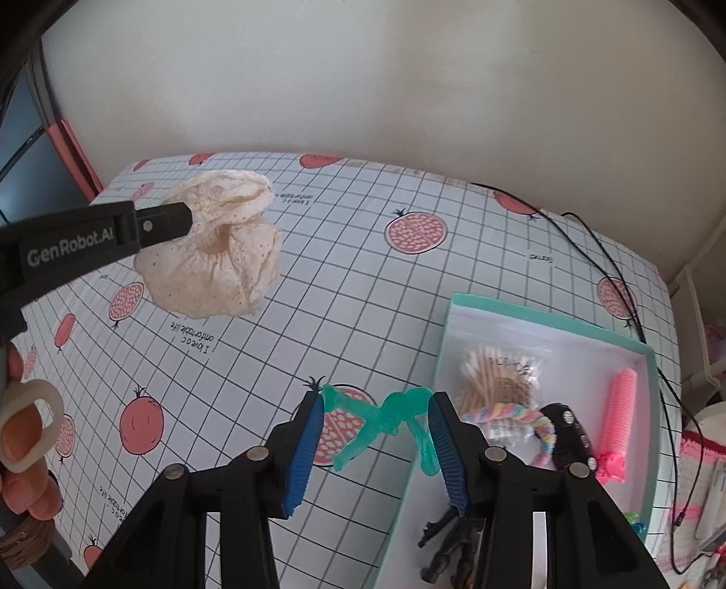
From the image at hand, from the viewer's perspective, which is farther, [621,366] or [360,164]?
[360,164]

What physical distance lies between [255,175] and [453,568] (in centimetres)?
27.9

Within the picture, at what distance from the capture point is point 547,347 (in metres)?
0.22

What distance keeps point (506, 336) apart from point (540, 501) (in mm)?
190

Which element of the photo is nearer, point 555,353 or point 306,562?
point 306,562

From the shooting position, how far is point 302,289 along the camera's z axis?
0.915 ft

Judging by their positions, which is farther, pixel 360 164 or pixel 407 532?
pixel 360 164

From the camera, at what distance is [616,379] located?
18.5 centimetres

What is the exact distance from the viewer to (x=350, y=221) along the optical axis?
12.91 inches

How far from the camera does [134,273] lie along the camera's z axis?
323mm

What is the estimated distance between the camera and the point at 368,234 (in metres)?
0.31

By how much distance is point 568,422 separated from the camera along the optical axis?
0.15m

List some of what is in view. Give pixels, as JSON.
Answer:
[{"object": "black cable", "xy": [612, 262]}, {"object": "pink hair roller", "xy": [617, 414]}, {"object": "pastel rope ring", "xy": [510, 411]}, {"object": "teal box", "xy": [443, 348]}]

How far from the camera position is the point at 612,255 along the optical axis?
0.918 feet

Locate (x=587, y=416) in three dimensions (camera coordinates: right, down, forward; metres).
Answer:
(0.193, 0.100, 0.180)

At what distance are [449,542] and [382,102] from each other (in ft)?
1.70

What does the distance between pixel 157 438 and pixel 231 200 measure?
22.6 cm

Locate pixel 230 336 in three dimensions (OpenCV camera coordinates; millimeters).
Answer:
(-126, 38, 255)
